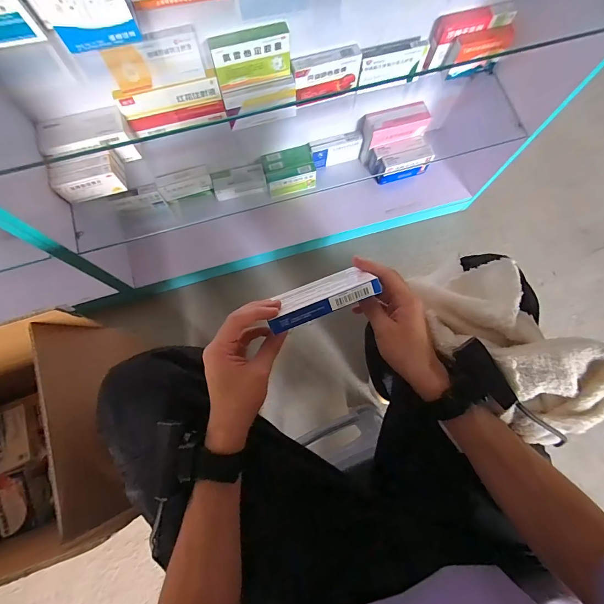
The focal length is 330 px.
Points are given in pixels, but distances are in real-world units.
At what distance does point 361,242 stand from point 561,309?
2.261ft

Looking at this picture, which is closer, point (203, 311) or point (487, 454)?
point (487, 454)

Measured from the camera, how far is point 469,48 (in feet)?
2.233

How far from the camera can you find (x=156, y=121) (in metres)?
0.669

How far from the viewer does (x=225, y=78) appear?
2.006 ft

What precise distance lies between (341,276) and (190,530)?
299mm

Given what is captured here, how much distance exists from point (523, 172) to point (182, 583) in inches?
47.25

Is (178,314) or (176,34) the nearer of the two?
(176,34)

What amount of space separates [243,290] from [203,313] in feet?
0.430

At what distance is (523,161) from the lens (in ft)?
3.136

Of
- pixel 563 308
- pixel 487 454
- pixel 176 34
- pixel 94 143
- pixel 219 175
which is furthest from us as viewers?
pixel 563 308

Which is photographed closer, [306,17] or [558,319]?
[306,17]

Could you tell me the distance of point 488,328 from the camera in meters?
0.362

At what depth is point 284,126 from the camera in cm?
86.8

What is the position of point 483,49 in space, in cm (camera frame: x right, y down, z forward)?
(37.6, -52.3, 68.3)

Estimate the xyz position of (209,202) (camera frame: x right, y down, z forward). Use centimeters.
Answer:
(-26.0, -28.0, 92.8)

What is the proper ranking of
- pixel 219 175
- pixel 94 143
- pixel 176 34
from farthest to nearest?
pixel 219 175
pixel 94 143
pixel 176 34

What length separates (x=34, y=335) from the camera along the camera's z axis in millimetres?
489

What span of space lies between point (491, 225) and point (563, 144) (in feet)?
0.954

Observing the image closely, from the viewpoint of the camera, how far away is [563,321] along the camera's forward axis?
1.057 meters

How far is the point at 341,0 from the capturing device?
52.7 centimetres

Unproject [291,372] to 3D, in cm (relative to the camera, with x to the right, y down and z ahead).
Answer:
(-2.9, 18.9, 88.5)

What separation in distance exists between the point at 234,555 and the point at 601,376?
1.321ft
